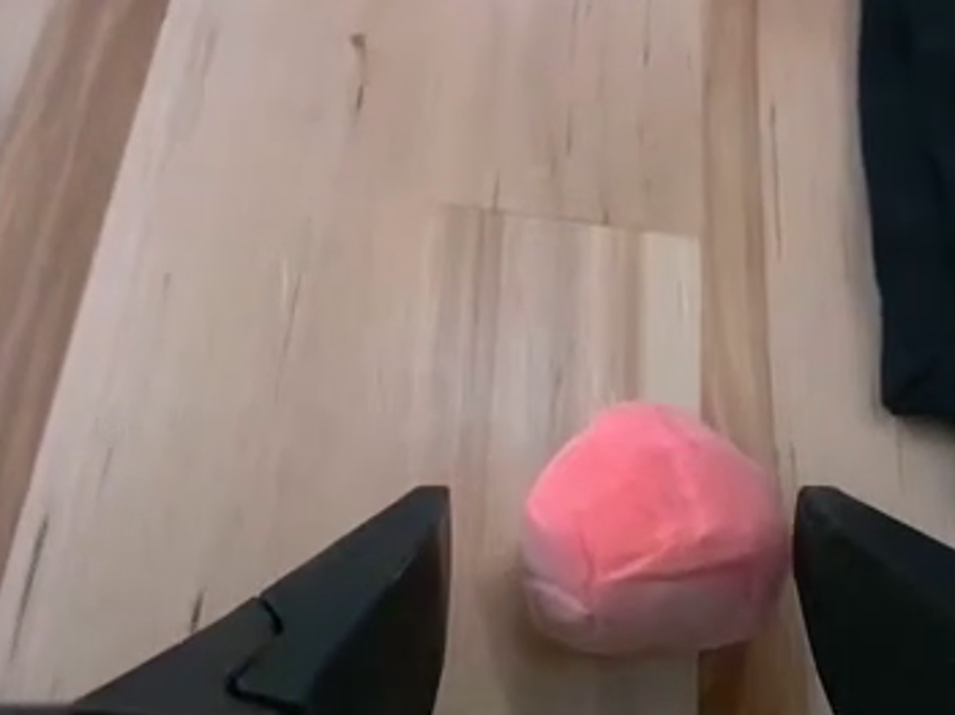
Question: How far away from the viewer does the pink ball at column 658, row 536 sit? I need it in mm. Leave out the unit.
Answer: 92

